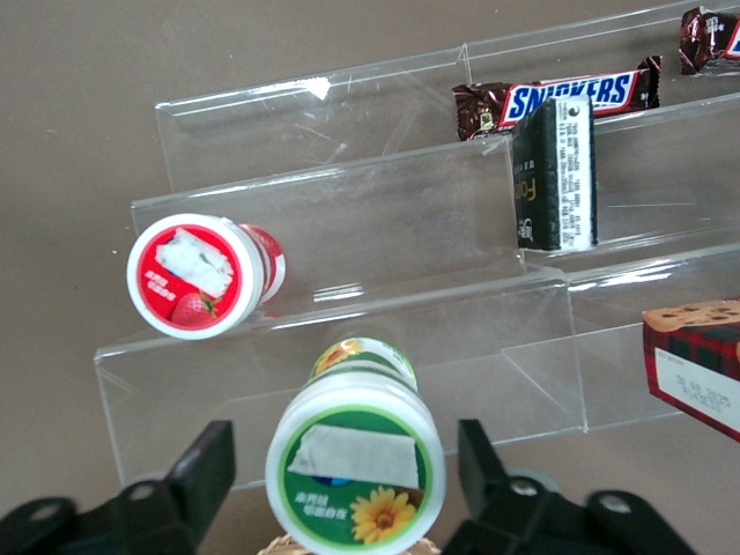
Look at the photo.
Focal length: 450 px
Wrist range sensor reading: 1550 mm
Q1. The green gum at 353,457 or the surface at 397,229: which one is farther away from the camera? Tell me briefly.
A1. The surface at 397,229, by depth.

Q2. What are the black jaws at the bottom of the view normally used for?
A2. Gripping and picking up objects

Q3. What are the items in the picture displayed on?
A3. A clear plastic tiered rack

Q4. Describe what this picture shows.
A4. A robot gripper reaches toward a clear tiered rack holding two white round containers with red and green lids, chocolate bars, a dark box and a red plaid cookie box.

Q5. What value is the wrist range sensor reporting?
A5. The wrist range sensor is reporting 1550 mm.

